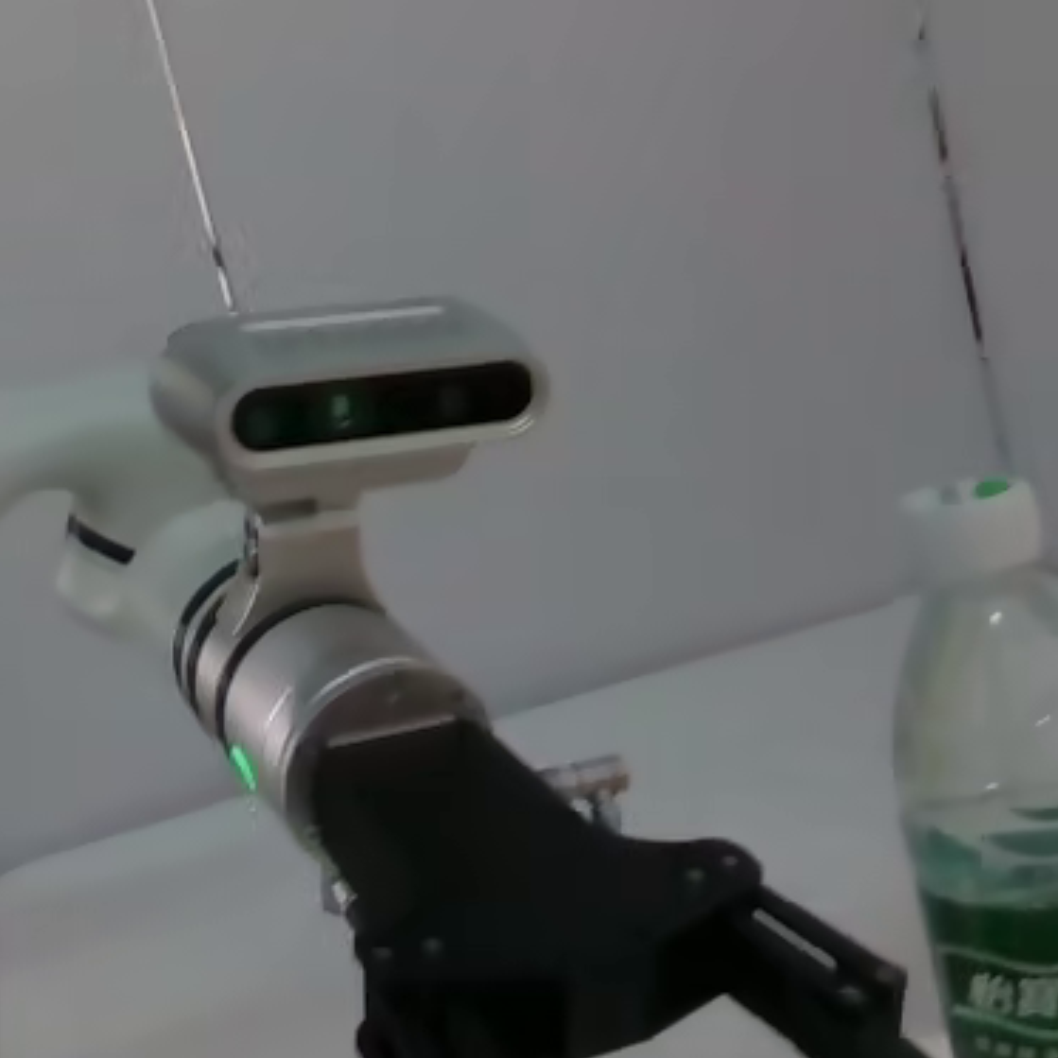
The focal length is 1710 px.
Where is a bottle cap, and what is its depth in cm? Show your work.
Pixel: (977, 529)
Endpoints: (915, 541), (1040, 514)
Span in pixels = sqrt((1040 - 915)^2 + (541 - 514)^2) = 128 px
Physical span ≈ 2.9 cm
Distance from the camera = focal length * physical span / span in pixels = 1710 * 2.9 / 128 = 38.7 cm
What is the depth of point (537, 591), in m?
0.92
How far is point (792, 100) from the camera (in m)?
0.91
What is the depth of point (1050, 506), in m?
0.93
